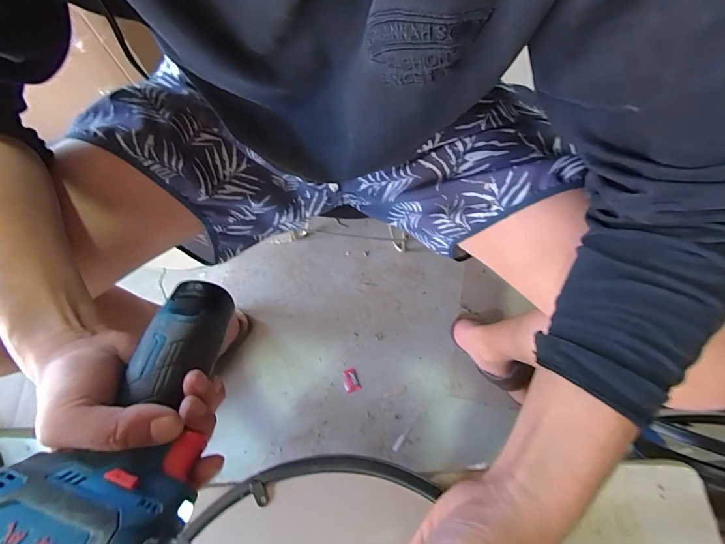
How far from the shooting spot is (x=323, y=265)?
0.88m

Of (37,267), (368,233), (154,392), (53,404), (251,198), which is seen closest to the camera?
(53,404)

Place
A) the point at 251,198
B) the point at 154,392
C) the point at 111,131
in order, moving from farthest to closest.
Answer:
the point at 251,198
the point at 111,131
the point at 154,392

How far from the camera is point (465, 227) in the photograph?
40.4 cm

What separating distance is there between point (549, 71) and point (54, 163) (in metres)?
0.41

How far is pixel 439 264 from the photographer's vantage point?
0.87m

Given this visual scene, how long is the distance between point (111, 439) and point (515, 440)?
0.779ft

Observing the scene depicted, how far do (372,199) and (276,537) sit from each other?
38.2 cm

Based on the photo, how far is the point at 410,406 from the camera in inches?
30.13

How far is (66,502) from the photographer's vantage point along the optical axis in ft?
0.59

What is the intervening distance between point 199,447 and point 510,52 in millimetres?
293

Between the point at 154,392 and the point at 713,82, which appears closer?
the point at 713,82

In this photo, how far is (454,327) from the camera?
78.3cm

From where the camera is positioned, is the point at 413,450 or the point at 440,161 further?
the point at 413,450

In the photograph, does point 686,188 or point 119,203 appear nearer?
point 686,188

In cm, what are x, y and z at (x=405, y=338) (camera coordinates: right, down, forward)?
(9.6, 14.9, 82.4)

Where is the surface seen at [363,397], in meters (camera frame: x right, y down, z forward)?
(0.002, 0.268, 0.781)

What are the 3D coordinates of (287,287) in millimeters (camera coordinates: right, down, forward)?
(-180, 37, 871)

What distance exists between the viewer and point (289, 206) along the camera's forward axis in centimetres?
48.9

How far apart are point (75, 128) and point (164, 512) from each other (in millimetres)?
371

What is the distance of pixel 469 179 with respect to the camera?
37.5 cm

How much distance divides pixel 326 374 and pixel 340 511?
440 mm

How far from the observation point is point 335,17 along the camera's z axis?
237 millimetres
